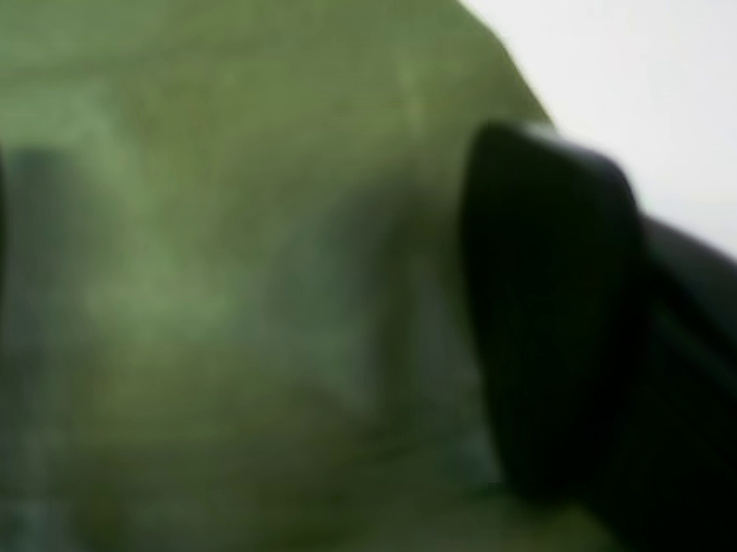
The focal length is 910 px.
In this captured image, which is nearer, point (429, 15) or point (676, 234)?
point (676, 234)

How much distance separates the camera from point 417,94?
12.7 centimetres

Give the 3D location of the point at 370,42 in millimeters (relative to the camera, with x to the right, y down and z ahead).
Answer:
(0, -33, 127)

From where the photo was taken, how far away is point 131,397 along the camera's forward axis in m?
0.107

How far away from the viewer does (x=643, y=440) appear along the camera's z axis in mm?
86

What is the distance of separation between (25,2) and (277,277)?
61 millimetres

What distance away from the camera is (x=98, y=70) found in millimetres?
130

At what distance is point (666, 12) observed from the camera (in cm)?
12.7

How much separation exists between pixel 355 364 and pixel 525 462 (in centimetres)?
2.1

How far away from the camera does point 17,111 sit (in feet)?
0.424

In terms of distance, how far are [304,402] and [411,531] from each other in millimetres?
18

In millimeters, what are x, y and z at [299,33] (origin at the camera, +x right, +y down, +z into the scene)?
(-10, -35, 128)

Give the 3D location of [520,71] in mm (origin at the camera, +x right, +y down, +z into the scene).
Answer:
(20, -28, 128)

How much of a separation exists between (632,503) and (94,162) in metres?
0.081

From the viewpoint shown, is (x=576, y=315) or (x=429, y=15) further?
(x=429, y=15)

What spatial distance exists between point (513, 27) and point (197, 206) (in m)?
0.050

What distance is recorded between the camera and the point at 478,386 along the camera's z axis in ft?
0.349

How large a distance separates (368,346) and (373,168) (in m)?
0.030

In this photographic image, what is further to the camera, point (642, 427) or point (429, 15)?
point (429, 15)

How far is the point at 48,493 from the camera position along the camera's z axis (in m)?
0.107

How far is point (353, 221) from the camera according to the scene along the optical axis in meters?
0.124
